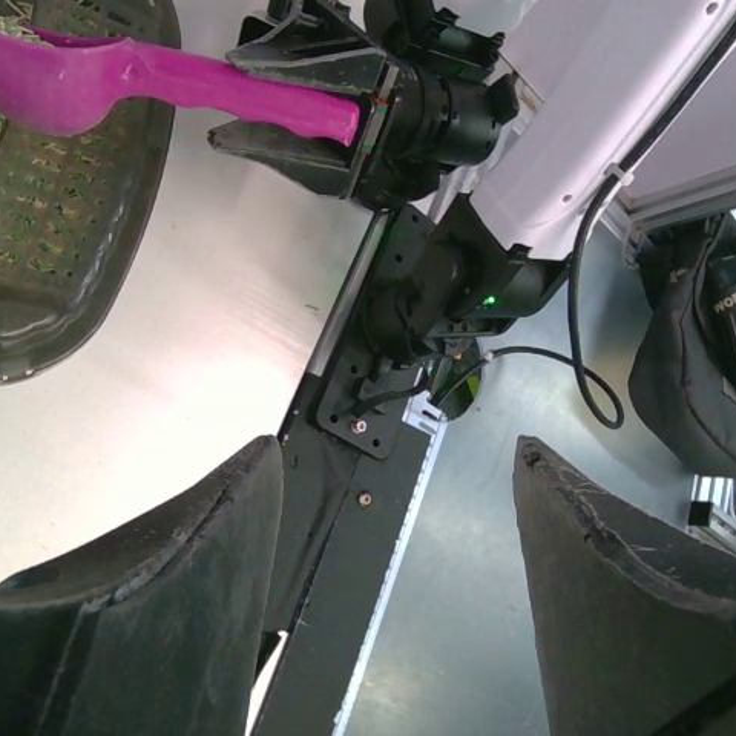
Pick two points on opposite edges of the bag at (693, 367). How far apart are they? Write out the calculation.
Real span ≈ 27.5 cm
Endpoints: (672, 228), (710, 474)
Apparent span = √((710 − 672)² + (474 − 228)²) = 249 px
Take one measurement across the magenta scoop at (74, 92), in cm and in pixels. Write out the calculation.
Real span ≈ 4.1 cm
Endpoints: (67, 136), (83, 39)
Apparent span = √((83 − 67)² + (136 − 39)²) = 98 px
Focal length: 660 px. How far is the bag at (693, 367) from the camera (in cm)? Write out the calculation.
Depth = focal length × real span / apparent span = 660 × 27.5 / 249 = 72.9 cm
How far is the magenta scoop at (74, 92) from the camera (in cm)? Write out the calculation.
Depth = focal length × real span / apparent span = 660 × 4.1 / 98 = 27.6 cm
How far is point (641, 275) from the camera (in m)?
0.749
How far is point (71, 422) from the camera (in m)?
0.372
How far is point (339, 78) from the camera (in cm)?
33.2
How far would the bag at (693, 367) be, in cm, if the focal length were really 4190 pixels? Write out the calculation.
Depth = focal length × real span / apparent span = 4190 × 27.5 / 249 = 462.8 cm
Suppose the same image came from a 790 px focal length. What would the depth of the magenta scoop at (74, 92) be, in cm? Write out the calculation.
Depth = focal length × real span / apparent span = 790 × 4.1 / 98 = 33.1 cm
